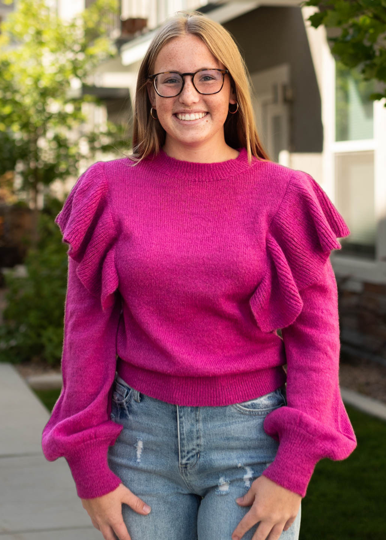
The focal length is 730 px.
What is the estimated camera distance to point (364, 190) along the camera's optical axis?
6723 millimetres

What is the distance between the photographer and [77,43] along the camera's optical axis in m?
10.2

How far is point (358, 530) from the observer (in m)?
3.59

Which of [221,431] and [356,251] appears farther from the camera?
[356,251]

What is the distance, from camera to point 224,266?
175 cm

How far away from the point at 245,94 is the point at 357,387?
14.5ft

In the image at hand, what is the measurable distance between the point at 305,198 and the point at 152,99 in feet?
1.66

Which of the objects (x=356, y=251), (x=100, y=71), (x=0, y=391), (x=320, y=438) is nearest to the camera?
(x=320, y=438)

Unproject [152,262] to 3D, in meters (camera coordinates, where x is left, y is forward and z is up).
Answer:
(0.10, 1.76, 0.02)

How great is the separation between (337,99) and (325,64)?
366 millimetres

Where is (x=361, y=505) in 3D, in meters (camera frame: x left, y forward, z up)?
(-0.89, 3.84, -1.24)

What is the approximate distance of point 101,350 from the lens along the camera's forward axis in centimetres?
188

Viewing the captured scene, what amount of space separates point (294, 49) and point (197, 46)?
5962mm

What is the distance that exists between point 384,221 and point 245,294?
4809 mm

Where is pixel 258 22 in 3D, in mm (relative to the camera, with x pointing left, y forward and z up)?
(-722, 8039, 2736)

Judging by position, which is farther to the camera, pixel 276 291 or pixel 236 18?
pixel 236 18

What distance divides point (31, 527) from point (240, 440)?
2.18m

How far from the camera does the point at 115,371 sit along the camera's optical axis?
6.34 feet

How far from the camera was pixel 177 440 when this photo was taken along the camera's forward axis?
1.79m

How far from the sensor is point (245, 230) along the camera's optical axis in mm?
1780

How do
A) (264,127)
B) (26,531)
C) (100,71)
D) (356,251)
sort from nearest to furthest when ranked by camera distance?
(26,531) < (356,251) < (264,127) < (100,71)

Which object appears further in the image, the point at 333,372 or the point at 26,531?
the point at 26,531

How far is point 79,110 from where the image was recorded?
9.95 meters
